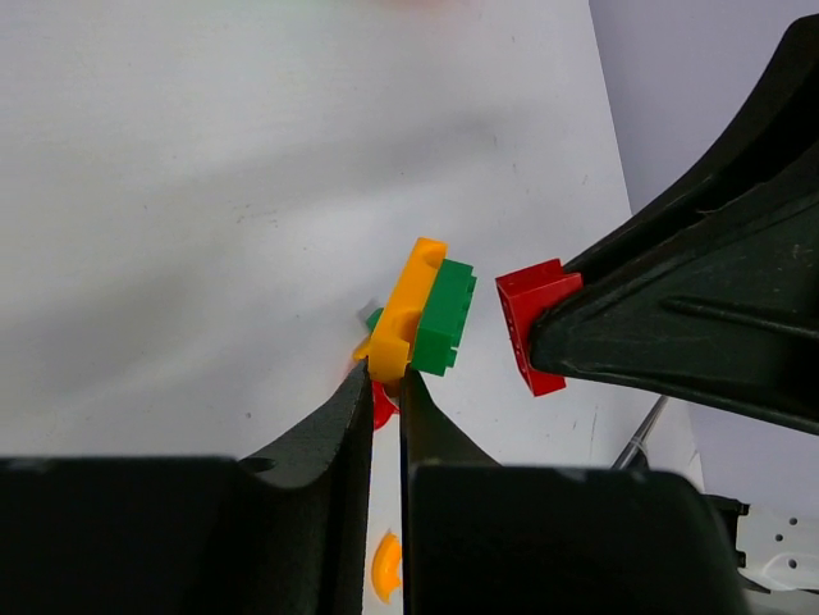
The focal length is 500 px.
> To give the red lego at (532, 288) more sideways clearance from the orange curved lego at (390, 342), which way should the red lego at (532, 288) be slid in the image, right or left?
right
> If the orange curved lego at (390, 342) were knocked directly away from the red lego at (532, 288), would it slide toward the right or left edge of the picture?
left
